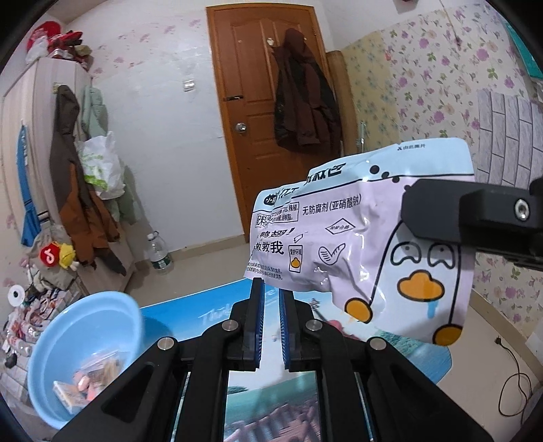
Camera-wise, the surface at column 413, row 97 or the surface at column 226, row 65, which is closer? the surface at column 413, row 97
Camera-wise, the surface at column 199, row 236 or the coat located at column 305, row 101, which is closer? the coat located at column 305, row 101
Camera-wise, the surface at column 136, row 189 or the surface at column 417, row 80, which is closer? the surface at column 417, row 80
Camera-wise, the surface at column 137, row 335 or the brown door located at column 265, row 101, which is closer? the surface at column 137, row 335
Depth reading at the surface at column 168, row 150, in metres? about 1.29 m
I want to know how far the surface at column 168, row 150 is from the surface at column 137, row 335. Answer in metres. about 1.44 m
